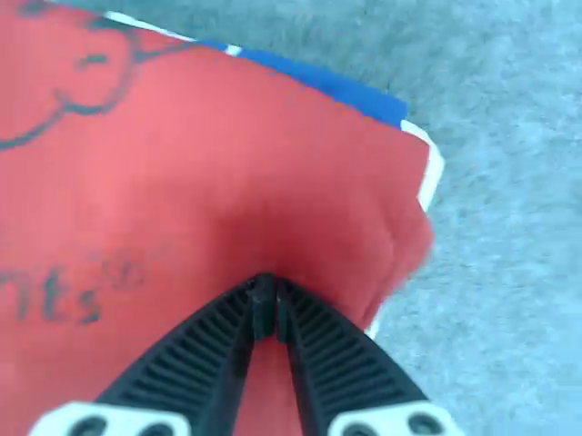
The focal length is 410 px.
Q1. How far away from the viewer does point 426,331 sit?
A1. about 228mm

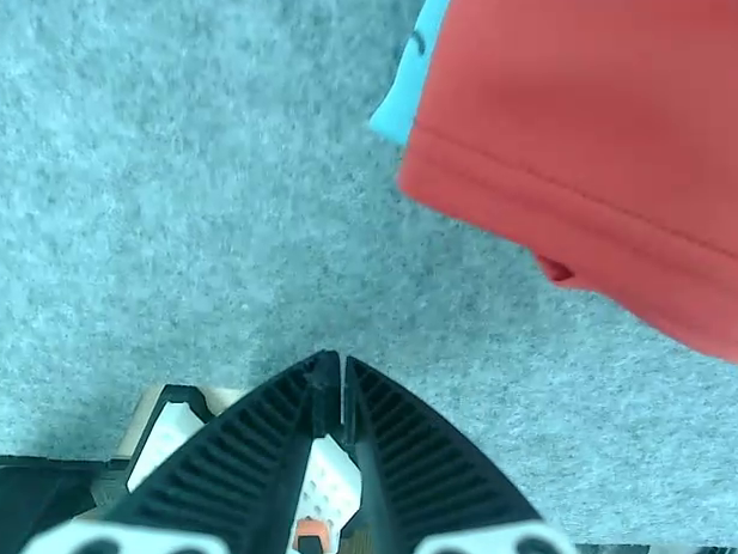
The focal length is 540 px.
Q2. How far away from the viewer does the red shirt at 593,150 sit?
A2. about 112mm

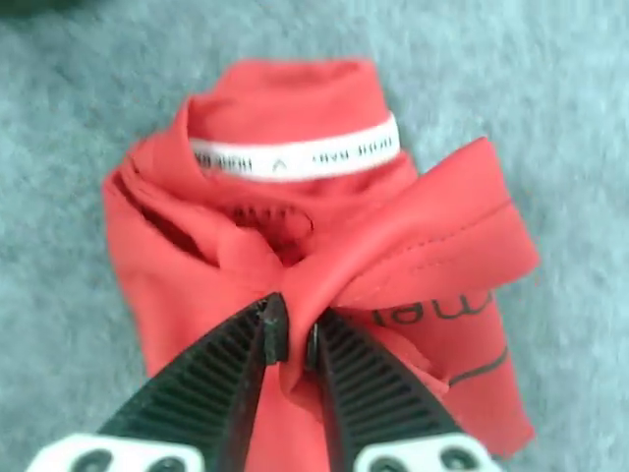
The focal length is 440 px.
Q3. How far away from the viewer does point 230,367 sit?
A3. about 100mm

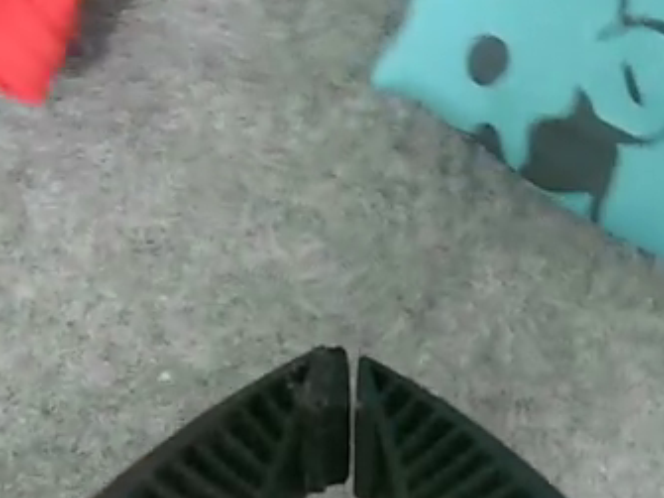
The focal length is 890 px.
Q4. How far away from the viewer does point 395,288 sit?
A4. about 246mm

